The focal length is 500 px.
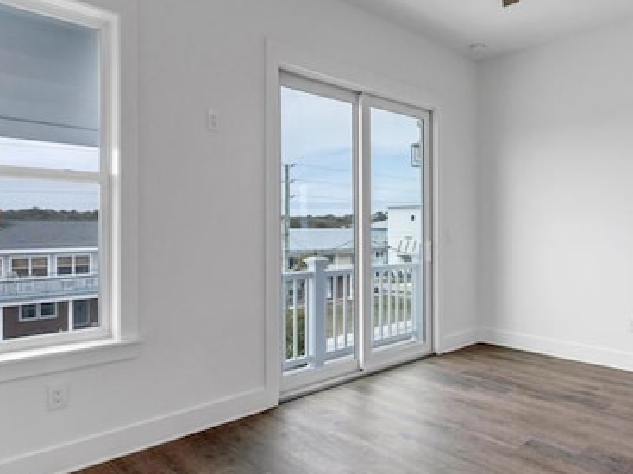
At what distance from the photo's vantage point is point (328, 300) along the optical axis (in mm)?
4033

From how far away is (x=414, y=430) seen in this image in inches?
114

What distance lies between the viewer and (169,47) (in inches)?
119

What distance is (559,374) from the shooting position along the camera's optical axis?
376cm

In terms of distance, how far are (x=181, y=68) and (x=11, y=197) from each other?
3.63 ft

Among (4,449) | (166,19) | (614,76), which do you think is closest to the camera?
(4,449)

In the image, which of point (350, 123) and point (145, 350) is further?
point (350, 123)

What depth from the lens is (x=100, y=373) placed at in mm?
2799

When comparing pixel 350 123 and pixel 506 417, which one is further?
pixel 350 123

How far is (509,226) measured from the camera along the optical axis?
15.4 ft

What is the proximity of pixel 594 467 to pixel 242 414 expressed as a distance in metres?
2.08

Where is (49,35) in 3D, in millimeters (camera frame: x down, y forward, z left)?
(-1022, 2784, 1313)

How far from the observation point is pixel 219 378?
10.6 feet

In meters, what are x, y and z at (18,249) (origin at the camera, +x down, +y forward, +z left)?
(0.06, 2.71, 1.41)

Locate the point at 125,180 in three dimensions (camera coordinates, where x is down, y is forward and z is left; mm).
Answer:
(-303, 2852, 980)

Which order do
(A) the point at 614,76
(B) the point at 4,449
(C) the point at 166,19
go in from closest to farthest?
1. (B) the point at 4,449
2. (C) the point at 166,19
3. (A) the point at 614,76

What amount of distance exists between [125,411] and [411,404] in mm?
1722

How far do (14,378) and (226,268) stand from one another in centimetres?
116

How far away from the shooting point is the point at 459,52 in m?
4.73

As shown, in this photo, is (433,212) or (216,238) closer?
(216,238)

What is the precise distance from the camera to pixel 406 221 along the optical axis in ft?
14.7

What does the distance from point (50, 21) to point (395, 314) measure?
322cm

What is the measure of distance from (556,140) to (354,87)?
1.97m
